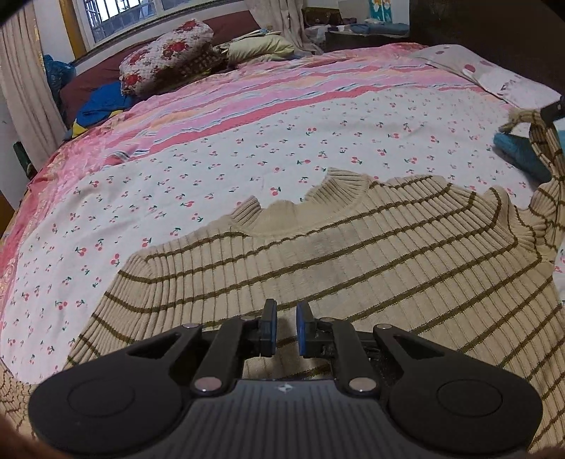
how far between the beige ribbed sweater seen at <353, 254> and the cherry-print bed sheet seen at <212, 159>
~276 mm
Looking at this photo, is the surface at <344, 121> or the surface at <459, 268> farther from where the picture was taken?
the surface at <344, 121>
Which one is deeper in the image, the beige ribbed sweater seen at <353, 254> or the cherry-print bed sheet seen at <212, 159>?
the cherry-print bed sheet
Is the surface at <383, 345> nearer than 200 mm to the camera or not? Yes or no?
yes
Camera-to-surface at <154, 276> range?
~218 mm
